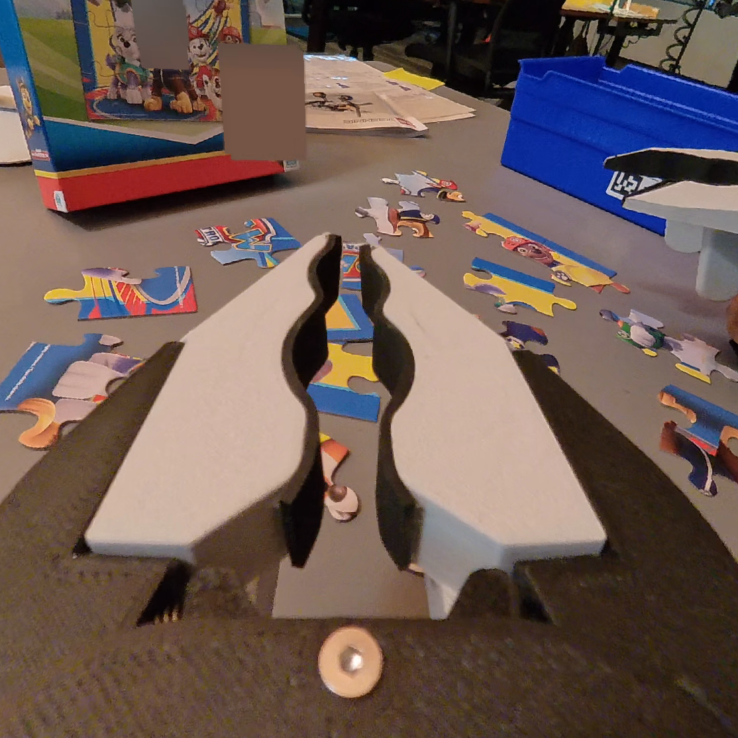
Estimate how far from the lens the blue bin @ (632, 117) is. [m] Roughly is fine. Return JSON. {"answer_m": 0.43}
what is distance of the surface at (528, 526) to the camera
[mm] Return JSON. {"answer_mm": 70}
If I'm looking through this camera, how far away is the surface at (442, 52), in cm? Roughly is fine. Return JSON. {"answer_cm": 226}
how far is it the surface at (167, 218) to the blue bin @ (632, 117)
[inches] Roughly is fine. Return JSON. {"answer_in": 15}
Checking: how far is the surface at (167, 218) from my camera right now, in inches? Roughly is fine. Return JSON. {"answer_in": 14}
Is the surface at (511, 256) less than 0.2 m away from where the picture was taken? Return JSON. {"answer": false}
